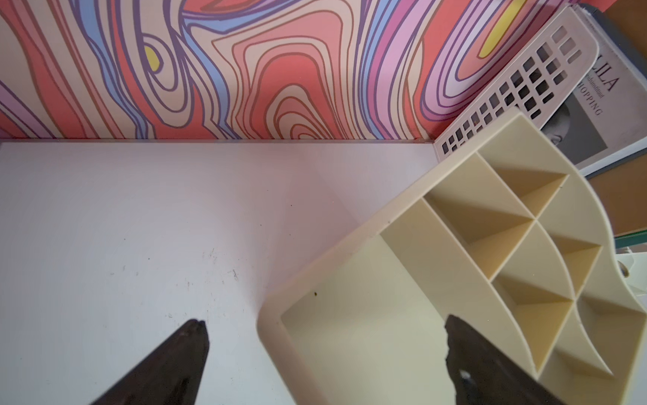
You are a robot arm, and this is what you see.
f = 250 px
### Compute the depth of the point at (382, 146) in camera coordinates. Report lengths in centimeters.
50.9cm

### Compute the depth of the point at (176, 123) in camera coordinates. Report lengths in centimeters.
39.5cm

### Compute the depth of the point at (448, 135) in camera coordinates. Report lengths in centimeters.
49.7cm

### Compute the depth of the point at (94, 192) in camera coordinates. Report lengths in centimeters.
35.2cm

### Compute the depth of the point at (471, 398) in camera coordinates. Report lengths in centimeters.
8.4cm

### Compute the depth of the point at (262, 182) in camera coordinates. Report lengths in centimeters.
41.6cm

